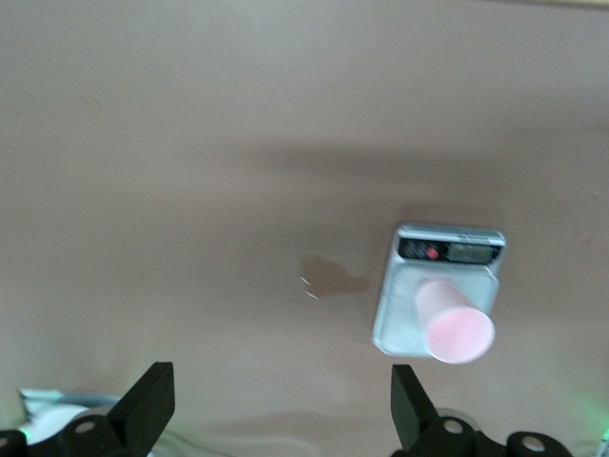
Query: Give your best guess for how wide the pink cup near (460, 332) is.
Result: ~7.3 cm
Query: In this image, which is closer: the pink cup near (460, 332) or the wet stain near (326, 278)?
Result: the pink cup
